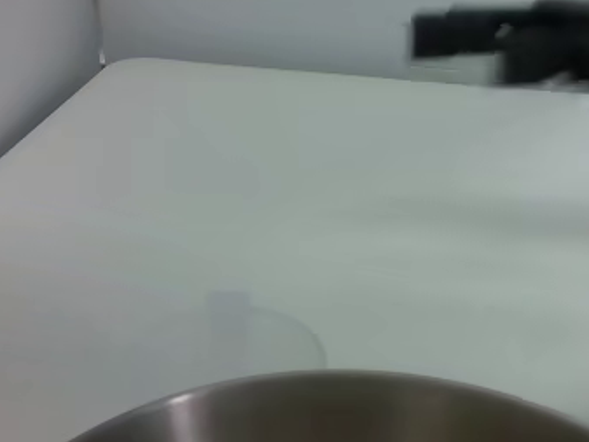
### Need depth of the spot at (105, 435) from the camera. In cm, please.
around 30.6 cm

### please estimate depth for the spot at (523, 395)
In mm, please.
around 474 mm

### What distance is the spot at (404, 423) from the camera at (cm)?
around 33.4 cm

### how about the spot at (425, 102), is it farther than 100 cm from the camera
no

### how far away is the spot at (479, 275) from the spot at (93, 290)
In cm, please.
around 20.3 cm

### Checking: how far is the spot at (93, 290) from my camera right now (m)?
around 0.550 m

